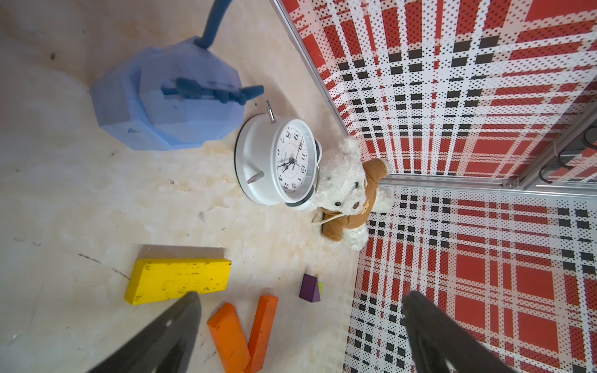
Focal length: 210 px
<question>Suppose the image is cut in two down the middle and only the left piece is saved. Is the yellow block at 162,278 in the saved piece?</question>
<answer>yes</answer>
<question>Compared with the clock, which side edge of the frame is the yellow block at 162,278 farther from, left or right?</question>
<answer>right</answer>
